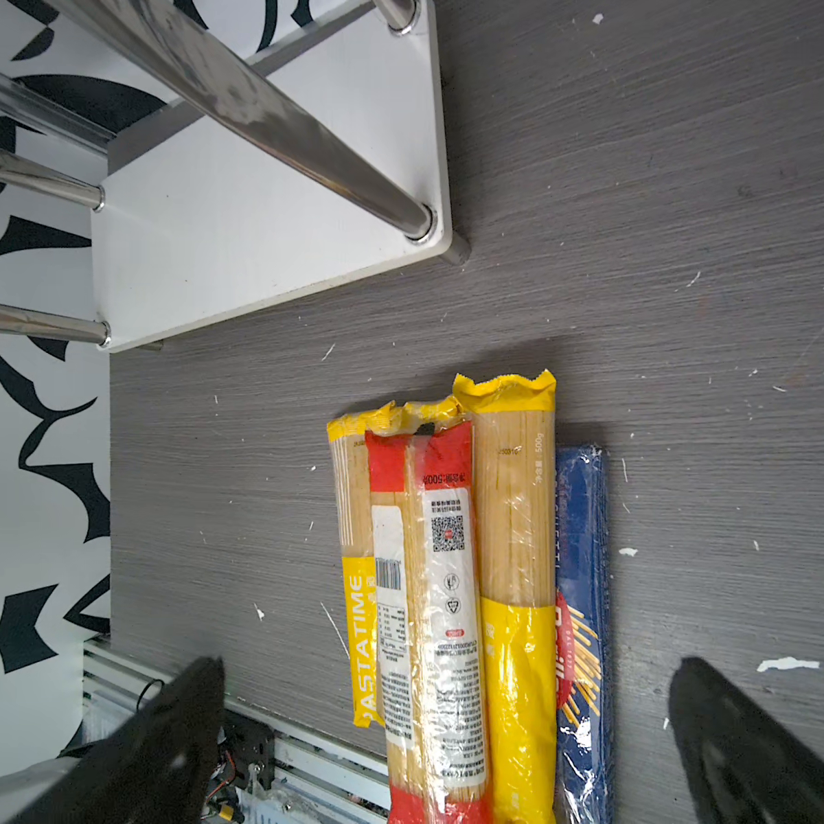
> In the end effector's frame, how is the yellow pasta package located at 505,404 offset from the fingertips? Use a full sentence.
The gripper should go 31 mm right, 59 mm down and 247 mm forward.
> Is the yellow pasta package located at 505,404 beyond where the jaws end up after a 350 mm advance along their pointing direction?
No
